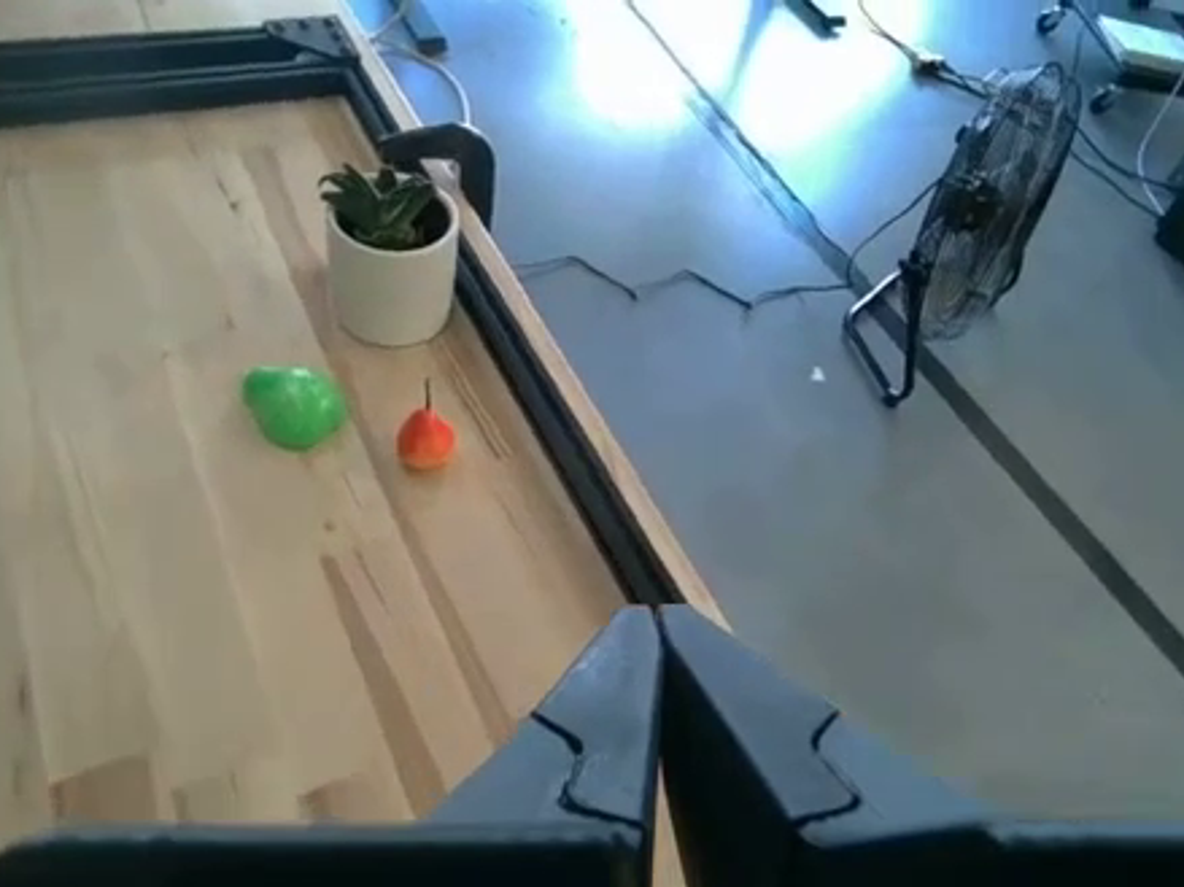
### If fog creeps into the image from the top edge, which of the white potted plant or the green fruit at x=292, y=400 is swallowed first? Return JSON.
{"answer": "the white potted plant"}

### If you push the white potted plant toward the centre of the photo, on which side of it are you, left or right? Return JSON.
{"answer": "left"}

